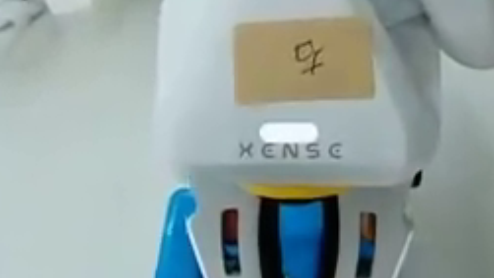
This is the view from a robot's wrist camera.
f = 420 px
Q1. What's your best estimate of how long the tan sticker is? Use millimetres.
A1. 25 mm.

Q2. Say the depth of the tan sticker. Use millimetres.
A2. 72 mm.

